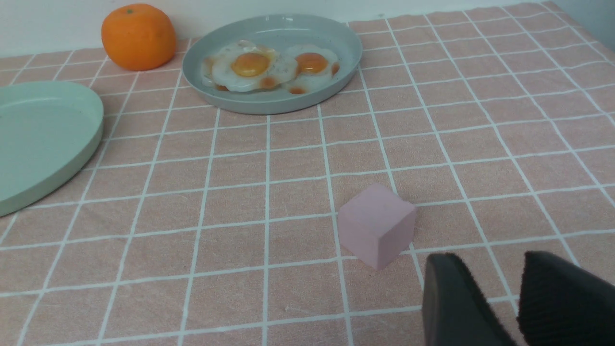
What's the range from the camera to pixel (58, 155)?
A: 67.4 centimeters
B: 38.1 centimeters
B

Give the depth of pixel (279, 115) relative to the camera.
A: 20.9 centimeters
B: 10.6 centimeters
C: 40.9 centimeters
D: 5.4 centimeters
C

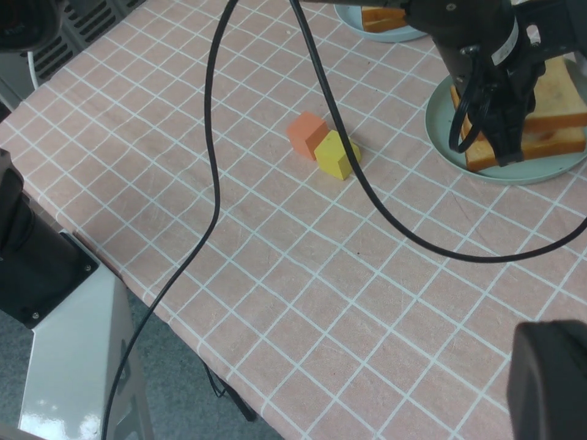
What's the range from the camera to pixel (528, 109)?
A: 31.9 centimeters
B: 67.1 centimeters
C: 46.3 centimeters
C

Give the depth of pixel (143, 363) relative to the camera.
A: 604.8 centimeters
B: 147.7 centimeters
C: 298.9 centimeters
B

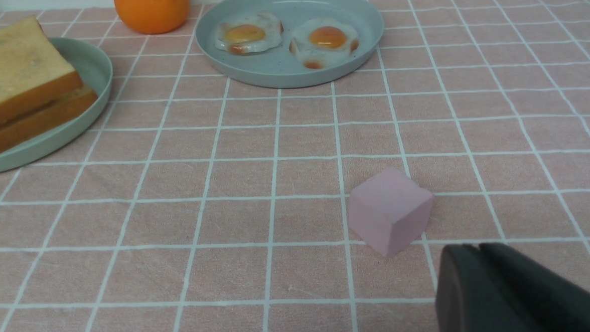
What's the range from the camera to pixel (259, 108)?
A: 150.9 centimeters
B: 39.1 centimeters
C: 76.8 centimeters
B

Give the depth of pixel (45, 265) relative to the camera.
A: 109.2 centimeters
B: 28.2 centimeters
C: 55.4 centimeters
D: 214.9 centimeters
B

